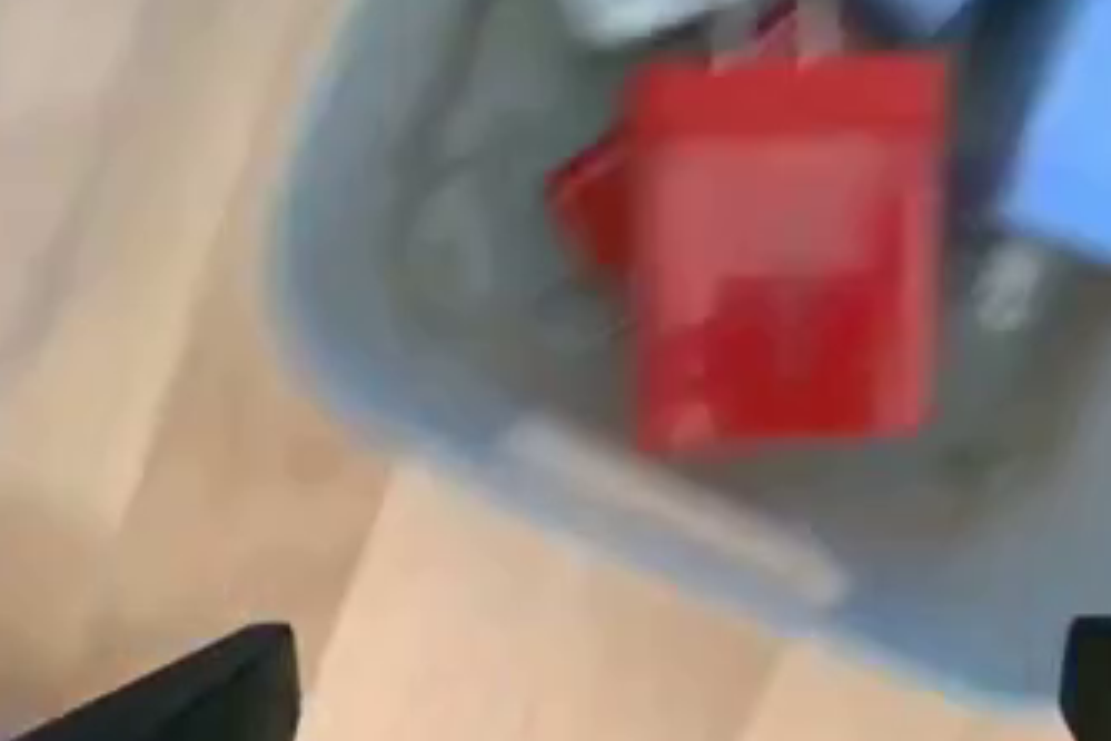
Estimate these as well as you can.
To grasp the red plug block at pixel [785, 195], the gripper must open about 5 cm.
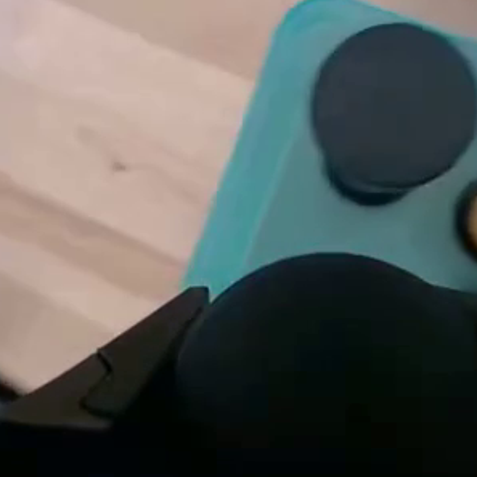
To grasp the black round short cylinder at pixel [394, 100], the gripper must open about 5 cm.
